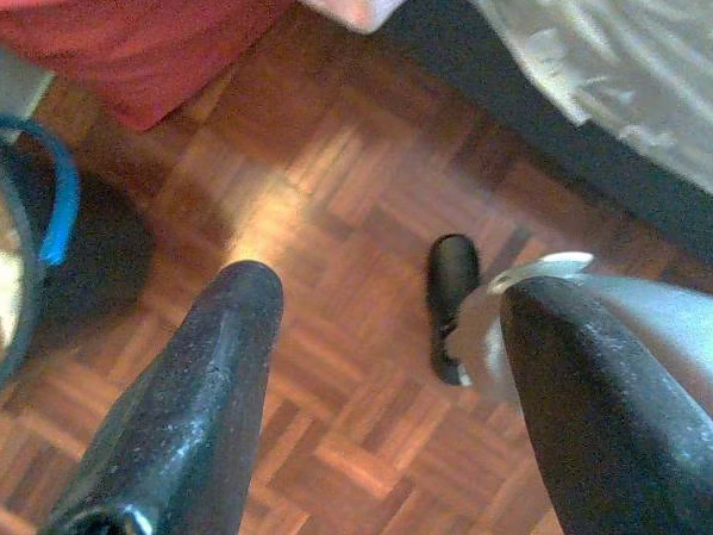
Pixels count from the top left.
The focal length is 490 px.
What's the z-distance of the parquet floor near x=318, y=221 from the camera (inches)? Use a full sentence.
The estimated depth of the parquet floor near x=318, y=221 from the camera is 25.6 in.

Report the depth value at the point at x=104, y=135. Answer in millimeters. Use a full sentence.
The estimated depth of the point at x=104, y=135 from the camera is 645 mm.

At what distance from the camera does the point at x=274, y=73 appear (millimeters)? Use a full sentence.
From the lens, the point at x=274, y=73 is about 631 mm away.

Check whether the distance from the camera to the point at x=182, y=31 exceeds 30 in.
nope

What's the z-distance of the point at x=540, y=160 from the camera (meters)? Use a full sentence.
The z-distance from the camera to the point at x=540, y=160 is 0.628 m.

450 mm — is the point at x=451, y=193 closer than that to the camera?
nope

